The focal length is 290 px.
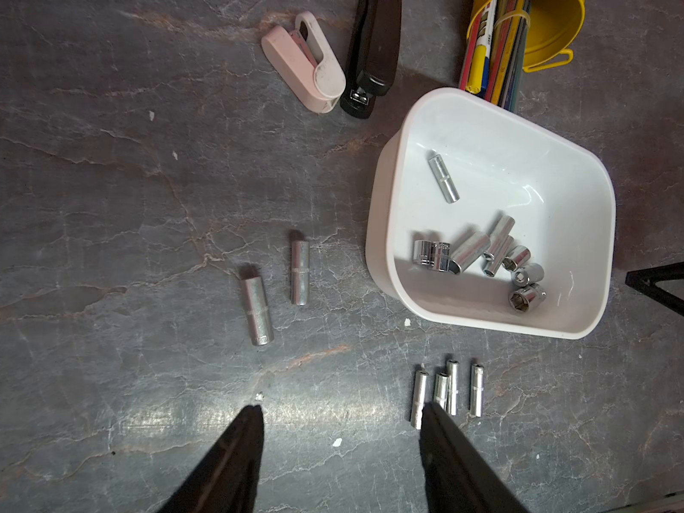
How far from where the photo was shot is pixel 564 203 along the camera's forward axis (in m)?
0.322

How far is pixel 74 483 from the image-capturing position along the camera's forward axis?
0.615 ft

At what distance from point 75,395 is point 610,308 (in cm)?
56.5

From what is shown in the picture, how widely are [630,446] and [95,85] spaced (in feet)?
2.276

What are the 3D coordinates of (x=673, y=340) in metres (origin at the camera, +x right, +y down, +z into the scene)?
(0.497, 0.118, 0.433)

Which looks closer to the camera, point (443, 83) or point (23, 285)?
point (23, 285)

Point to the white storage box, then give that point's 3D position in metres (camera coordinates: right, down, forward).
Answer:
(511, 168), at (0.174, -0.085, 0.297)

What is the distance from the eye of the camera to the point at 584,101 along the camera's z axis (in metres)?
0.369

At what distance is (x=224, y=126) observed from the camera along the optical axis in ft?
0.727

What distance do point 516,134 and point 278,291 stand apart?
237 mm

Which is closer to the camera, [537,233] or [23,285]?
[23,285]

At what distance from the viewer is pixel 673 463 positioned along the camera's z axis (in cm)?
43.2

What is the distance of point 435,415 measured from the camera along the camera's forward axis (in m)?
0.086

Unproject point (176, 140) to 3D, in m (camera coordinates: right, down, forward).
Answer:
(-0.122, -0.080, 0.210)

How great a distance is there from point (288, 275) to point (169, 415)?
0.126 m

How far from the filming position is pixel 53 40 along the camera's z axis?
0.186 metres

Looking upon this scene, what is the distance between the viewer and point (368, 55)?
217 millimetres

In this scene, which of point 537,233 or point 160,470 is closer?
point 160,470
